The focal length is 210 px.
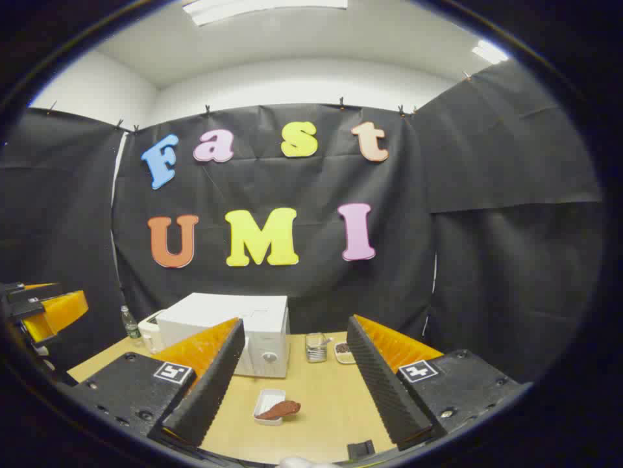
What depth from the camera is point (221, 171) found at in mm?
973

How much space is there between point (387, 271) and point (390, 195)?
0.442 meters

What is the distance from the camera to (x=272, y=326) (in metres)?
0.528

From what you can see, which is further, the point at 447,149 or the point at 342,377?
the point at 447,149

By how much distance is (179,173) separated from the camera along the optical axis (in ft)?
2.995

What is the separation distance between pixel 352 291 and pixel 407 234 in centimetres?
43.9

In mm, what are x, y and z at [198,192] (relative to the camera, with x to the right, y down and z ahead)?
(-589, -254, 955)

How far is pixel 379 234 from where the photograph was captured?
39.79 inches

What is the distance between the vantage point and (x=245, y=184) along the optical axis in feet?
3.249

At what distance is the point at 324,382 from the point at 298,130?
1.294 meters

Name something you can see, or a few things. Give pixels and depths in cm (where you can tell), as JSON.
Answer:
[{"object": "microwave oven", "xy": [268, 334], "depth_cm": 49.7}, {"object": "small dish", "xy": [343, 352], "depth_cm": 68.4}, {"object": "small white tray", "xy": [267, 404]}, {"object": "glass jar", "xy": [316, 346]}, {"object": "white appliance", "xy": [150, 331], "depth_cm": 47.9}]

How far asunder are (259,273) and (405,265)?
0.762 m

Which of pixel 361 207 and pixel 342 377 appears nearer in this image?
pixel 342 377

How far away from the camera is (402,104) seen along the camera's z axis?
3.376ft

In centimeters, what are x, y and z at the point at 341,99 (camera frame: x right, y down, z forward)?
(20.7, -92.2, 99.4)

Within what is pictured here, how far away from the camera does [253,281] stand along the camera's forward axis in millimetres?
990

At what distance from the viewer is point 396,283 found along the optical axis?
999 millimetres
